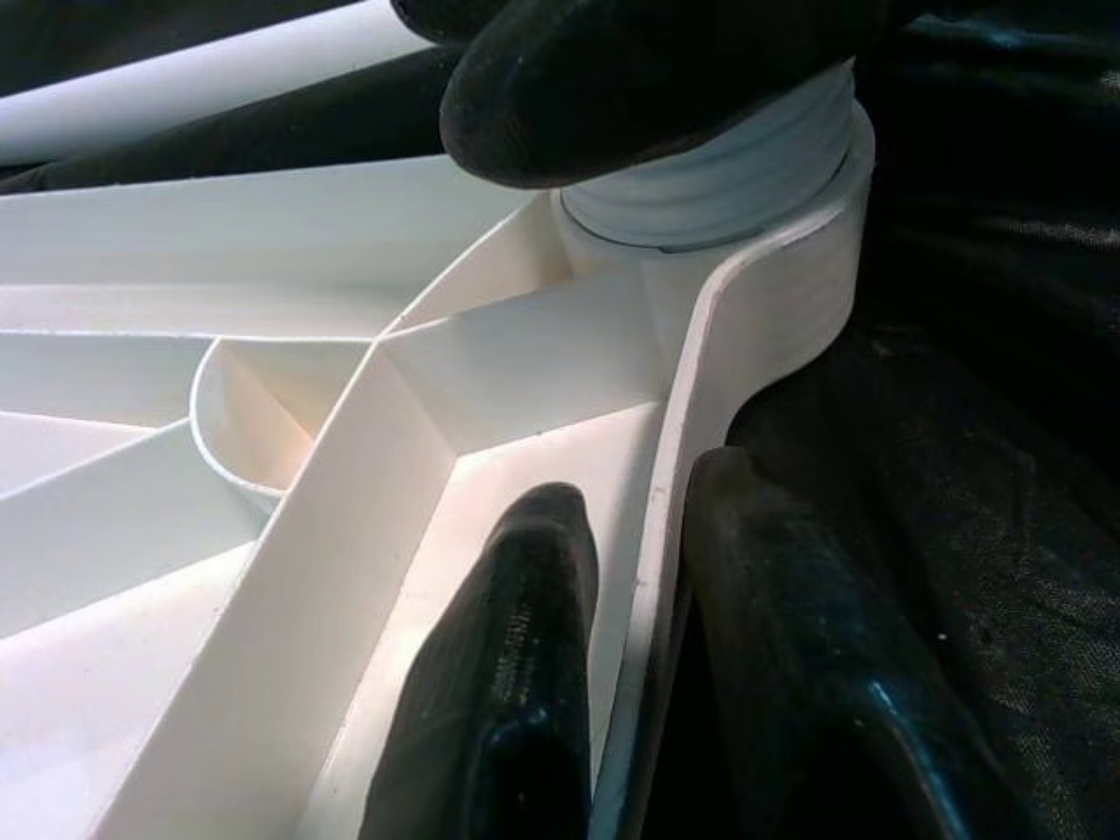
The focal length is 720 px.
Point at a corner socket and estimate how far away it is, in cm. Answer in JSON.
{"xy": [735, 184], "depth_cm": 11.3}
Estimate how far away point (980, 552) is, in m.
0.106
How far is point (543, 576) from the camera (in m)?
0.071
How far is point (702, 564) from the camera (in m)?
0.079
